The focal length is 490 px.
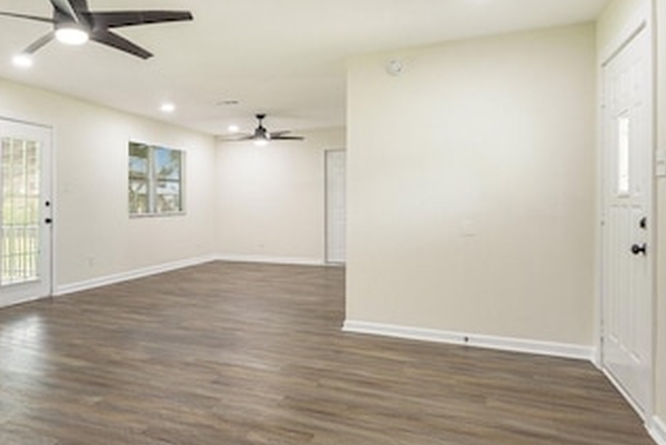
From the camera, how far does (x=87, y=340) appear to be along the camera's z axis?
3.95m

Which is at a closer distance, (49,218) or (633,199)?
(633,199)

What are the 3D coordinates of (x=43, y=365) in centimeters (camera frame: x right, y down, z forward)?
(-216, 106, 327)

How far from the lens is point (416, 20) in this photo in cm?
384

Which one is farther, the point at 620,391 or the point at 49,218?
the point at 49,218

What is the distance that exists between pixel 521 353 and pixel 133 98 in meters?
5.24

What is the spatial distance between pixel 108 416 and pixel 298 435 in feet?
3.50

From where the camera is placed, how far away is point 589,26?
13.8 ft

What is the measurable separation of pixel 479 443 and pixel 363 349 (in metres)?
1.59

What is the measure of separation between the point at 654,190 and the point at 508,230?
1.50 meters

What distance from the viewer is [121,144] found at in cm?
698

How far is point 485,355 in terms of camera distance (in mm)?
4272

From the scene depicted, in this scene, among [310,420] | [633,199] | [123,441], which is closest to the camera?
[123,441]

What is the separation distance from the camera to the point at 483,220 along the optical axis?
4462 millimetres

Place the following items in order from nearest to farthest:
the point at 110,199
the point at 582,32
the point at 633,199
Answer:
the point at 633,199, the point at 582,32, the point at 110,199

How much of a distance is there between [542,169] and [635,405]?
179 centimetres

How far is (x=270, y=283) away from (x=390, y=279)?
9.88ft

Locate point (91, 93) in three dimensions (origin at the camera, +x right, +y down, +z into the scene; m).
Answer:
(-3.19, -1.69, 5.79)

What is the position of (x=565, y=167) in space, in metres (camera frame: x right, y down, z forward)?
(1.71, -0.44, 4.29)

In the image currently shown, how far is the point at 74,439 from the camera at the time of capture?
2.31m

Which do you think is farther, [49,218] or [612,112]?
[49,218]

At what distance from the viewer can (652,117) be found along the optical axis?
2.98m

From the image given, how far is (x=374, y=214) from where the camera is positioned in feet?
15.3
